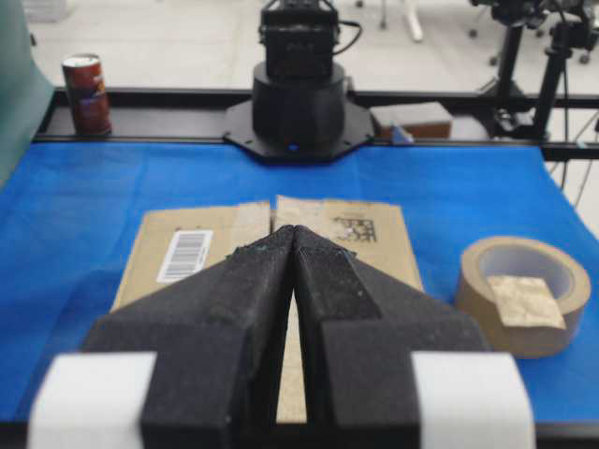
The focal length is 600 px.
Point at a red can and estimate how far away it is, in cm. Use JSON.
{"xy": [87, 93], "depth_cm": 85.9}
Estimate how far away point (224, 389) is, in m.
0.062
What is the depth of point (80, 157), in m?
0.791
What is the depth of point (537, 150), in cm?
81.2
